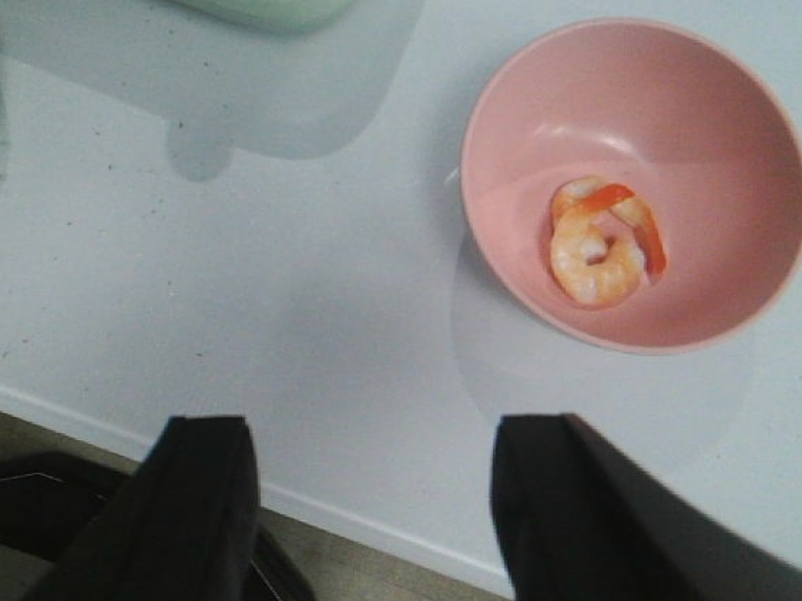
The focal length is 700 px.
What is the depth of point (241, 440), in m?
0.102
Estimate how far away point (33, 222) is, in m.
0.311
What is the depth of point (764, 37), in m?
0.354
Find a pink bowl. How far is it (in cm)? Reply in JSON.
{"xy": [633, 103], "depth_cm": 30.6}
